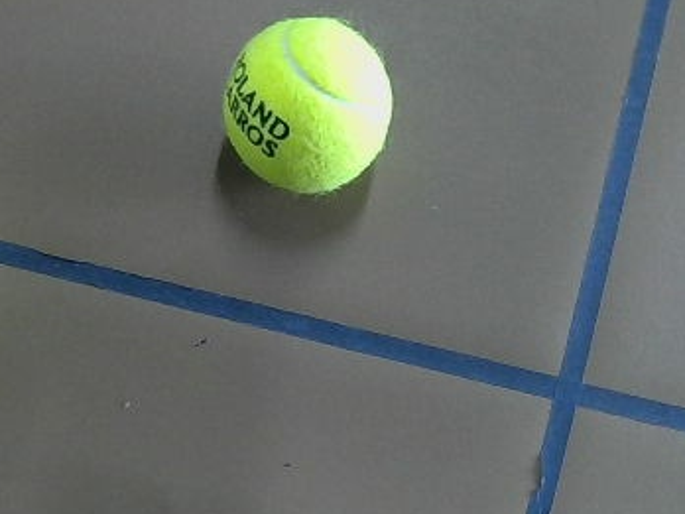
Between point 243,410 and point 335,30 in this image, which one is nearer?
point 335,30

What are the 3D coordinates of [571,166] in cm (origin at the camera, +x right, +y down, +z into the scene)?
(10.0, -3.9, 41.0)

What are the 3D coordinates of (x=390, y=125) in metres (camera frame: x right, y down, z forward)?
(0.021, -0.058, 0.410)

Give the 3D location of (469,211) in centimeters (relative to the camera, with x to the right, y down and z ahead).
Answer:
(5.5, -1.9, 40.6)

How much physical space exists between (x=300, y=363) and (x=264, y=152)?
95 millimetres

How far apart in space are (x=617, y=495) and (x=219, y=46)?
10.31 inches

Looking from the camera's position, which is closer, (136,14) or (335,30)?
(335,30)

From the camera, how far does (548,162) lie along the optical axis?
1.345 ft

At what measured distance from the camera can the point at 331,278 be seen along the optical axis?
399mm

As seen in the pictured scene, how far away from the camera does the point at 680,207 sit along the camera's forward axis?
409mm

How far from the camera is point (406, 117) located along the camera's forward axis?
411 mm

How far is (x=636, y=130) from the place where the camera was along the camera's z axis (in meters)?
0.41

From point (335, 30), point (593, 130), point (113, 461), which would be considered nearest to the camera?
point (335, 30)

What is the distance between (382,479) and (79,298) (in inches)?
6.07

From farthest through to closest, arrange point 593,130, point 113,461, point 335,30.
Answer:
point 593,130 > point 113,461 > point 335,30

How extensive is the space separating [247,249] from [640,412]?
18.4 centimetres

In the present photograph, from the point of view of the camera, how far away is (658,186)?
0.41 metres

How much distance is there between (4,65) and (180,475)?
0.20 meters

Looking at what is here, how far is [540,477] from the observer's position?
390mm

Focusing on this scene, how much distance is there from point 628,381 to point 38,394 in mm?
256

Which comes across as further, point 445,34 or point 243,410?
point 445,34

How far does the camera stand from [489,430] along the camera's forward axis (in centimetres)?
39.2

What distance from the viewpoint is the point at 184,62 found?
1.351ft
